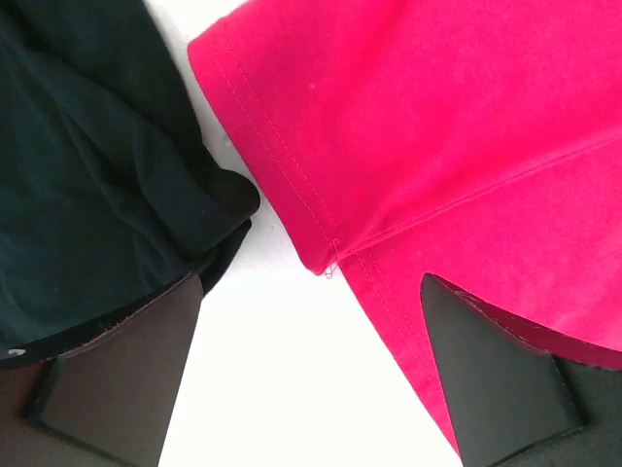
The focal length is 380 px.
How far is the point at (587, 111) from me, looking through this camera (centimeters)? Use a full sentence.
The distance from the camera to the point at (587, 111) comes out to 13.6 centimetres.

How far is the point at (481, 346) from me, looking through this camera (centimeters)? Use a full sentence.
The distance from the camera to the point at (481, 346) comes out to 9.7 centimetres.

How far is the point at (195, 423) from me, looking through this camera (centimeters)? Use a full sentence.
The distance from the camera to the point at (195, 423) comes out to 28.8 centimetres.

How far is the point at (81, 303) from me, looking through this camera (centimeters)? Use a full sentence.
The distance from the camera to the point at (81, 303) comes out to 18.4 centimetres.

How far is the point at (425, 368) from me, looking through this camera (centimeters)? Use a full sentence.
The distance from the camera to the point at (425, 368) comes out to 20.8 centimetres.

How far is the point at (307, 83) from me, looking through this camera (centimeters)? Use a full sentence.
The distance from the camera to the point at (307, 83) comes out to 15.5 centimetres.

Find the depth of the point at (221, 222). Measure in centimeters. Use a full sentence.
Relative to the camera, the point at (221, 222) sits at a depth of 15.7 centimetres.

